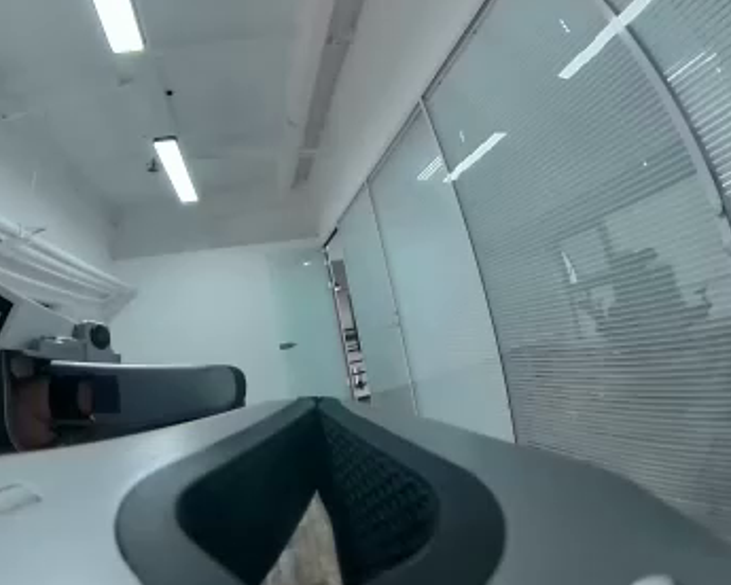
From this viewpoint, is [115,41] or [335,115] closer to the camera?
[115,41]

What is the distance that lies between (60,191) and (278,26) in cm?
310.4

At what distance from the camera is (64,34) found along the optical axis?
1348 millimetres

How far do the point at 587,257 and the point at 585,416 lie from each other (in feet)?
2.172

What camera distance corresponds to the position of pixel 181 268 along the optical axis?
14.099 ft

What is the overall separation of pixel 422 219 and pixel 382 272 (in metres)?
0.916

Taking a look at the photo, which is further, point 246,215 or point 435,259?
point 246,215

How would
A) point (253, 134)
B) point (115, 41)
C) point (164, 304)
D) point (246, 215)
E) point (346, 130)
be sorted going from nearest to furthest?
point (115, 41) < point (346, 130) < point (253, 134) < point (164, 304) < point (246, 215)

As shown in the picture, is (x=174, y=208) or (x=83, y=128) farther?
(x=174, y=208)

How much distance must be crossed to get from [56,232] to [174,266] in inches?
70.60

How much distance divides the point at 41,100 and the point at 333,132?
3213 millimetres

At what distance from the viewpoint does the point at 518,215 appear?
1408mm

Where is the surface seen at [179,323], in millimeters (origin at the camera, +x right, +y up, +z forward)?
(-2696, -519, 4222)

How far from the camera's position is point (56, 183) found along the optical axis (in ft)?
8.161

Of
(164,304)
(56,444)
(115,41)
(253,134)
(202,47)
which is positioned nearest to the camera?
(56,444)

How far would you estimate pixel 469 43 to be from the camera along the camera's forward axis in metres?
1.338

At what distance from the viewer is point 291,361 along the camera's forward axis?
15.232 feet

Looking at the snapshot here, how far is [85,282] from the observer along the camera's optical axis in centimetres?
310.1

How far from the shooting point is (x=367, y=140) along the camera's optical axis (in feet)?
8.811

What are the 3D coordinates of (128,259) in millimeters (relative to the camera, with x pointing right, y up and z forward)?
(-3586, 400, 4056)

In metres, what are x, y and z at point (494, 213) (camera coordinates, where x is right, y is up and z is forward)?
(0.660, 0.385, 1.541)

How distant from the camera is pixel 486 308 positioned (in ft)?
5.758

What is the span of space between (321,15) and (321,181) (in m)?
2.443
